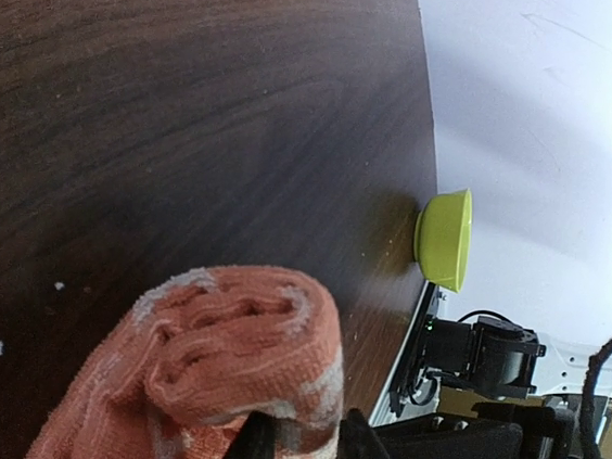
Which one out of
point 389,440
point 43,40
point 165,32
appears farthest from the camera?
point 389,440

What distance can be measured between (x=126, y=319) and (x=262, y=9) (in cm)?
12.3

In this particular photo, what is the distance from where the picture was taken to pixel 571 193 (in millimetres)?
427

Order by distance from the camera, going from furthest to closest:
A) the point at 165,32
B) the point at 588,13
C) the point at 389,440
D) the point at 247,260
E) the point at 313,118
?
the point at 588,13, the point at 313,118, the point at 247,260, the point at 389,440, the point at 165,32

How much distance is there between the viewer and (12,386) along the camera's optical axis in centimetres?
6.1

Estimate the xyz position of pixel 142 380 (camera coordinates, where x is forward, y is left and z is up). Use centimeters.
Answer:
(7.6, 3.9, -3.6)

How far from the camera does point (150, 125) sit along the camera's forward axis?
0.305ft

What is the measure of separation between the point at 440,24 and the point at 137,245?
457mm

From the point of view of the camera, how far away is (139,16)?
0.271ft

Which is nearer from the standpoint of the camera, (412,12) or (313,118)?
(313,118)

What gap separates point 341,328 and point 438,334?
0.764 ft

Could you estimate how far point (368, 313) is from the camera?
0.263 metres

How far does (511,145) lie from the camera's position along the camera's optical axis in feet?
1.430

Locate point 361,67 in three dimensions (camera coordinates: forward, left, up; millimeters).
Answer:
(216, -36, 103)

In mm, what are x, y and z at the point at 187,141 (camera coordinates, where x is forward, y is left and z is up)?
(106, 36, 27)

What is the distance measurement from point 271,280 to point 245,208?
4.6 cm

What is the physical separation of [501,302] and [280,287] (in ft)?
1.956

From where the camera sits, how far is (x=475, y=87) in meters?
0.418

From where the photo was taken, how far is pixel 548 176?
43.2 cm

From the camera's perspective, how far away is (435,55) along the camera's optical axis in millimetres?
417

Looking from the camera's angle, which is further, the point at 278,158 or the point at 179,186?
the point at 278,158

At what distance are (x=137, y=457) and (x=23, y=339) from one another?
1.62 inches
